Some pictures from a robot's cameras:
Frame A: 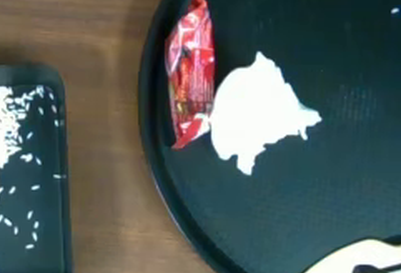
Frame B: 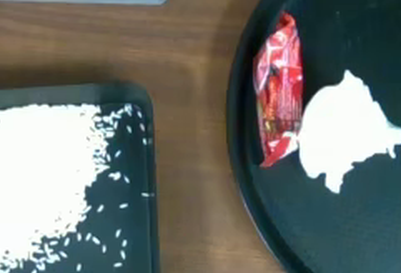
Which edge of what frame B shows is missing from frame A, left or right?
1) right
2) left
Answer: 2)
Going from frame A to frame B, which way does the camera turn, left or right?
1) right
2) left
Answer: 2)
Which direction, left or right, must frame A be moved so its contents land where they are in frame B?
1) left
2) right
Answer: 2)
